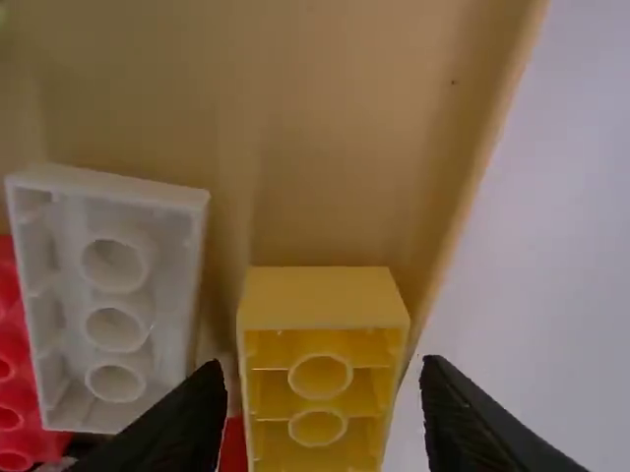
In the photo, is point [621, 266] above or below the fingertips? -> Above.
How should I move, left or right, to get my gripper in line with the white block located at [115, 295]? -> left
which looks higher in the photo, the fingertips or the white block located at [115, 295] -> The white block located at [115, 295].
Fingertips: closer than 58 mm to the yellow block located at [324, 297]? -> Yep.
